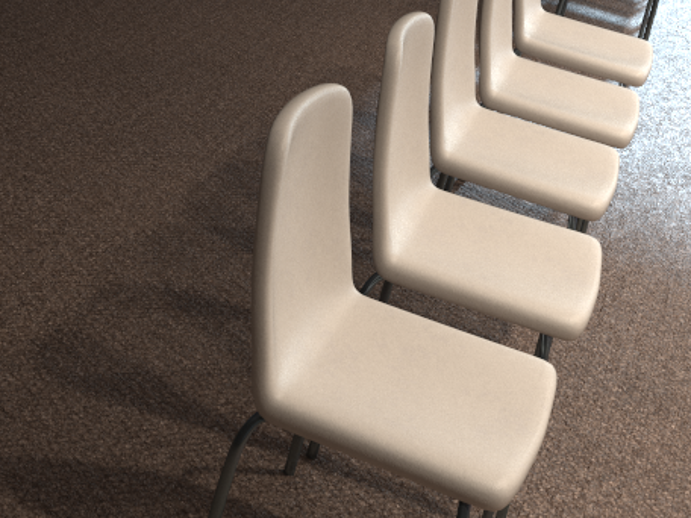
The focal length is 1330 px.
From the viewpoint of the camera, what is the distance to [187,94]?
448cm

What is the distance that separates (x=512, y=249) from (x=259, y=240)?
95 centimetres

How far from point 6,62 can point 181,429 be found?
199cm

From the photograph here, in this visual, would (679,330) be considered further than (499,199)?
No

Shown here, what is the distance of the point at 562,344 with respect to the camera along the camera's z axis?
3.52 metres

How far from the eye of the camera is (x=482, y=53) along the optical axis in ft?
12.0

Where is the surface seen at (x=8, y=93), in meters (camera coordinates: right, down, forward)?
(-1.06, -0.52, 4.18)

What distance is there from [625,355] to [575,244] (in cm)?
70

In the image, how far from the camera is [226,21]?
5242 mm

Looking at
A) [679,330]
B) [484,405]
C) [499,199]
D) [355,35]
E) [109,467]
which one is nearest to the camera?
[484,405]

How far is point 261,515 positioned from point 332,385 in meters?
0.51

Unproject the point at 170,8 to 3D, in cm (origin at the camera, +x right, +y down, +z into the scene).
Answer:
(-70, -100, 524)

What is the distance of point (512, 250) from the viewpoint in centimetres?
288

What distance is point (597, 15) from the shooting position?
6565mm

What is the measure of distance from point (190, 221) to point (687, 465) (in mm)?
1453

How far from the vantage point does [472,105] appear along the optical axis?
355 cm

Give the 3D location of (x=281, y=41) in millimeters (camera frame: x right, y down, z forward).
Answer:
(-254, -855, 5170)

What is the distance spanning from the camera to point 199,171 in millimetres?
3966

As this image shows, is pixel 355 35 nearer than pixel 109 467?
No

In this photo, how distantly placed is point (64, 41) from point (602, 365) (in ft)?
7.55

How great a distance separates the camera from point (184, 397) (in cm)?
295

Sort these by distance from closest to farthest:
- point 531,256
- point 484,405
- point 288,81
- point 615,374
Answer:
1. point 484,405
2. point 531,256
3. point 615,374
4. point 288,81

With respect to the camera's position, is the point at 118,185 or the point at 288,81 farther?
the point at 288,81
